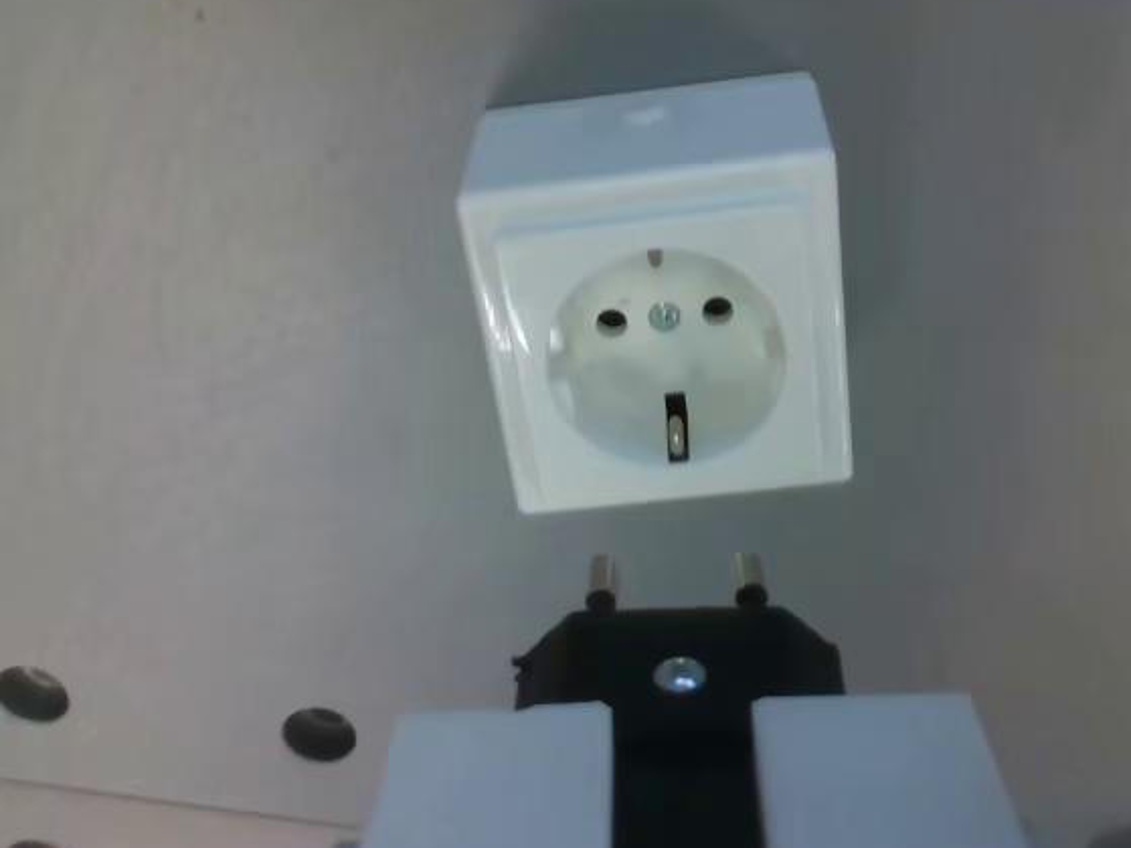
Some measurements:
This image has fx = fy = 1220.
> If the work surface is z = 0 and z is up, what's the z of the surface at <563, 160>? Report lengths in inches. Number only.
1.5
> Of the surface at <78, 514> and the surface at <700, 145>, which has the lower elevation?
surface at <78, 514>
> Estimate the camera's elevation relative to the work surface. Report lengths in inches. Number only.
9.1
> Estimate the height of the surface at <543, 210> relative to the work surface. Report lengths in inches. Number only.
2.0
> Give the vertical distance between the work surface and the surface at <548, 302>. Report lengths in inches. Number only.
2.0
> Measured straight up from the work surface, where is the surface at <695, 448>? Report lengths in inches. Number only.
1.9
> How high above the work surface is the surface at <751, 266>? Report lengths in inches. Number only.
2.0
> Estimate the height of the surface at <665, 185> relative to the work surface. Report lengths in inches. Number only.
1.9
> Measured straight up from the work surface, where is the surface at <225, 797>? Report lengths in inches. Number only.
0.0
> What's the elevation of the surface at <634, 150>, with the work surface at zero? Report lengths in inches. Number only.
1.4
